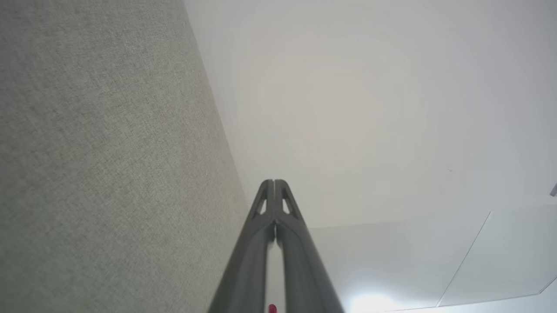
(1) The surface at (129, 141) is how far from the camera? No need to be exact.
Solution: roughly 18 centimeters
(2) i need the depth for the surface at (149, 57)
No need to be exact.
Solution: roughly 22 centimeters
(3) Is the surface at (61, 114) nearer than 10 centimeters to the camera or not? Yes or no?
Solution: no
